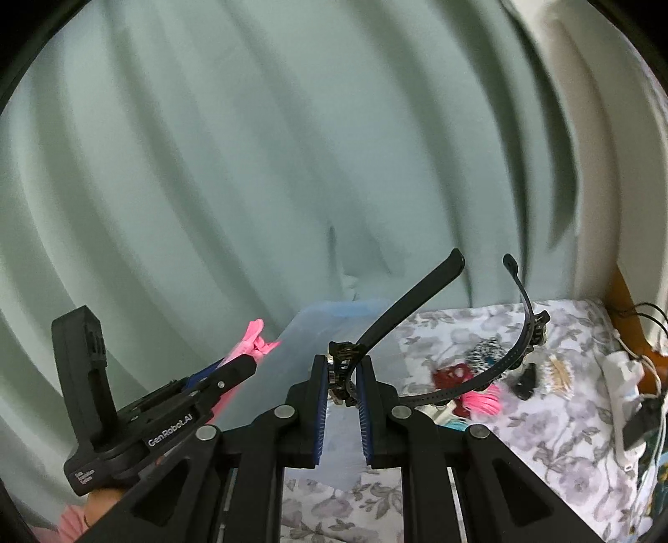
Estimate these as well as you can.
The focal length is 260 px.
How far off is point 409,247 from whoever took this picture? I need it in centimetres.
Around 46.1 centimetres.
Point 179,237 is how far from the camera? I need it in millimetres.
Around 381 millimetres.
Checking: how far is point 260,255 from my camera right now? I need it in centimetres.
Around 53.7 centimetres.
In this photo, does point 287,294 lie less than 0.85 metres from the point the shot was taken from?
Yep.
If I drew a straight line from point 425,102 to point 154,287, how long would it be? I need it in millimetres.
Around 534 millimetres.
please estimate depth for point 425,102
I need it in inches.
Around 11.0 inches.
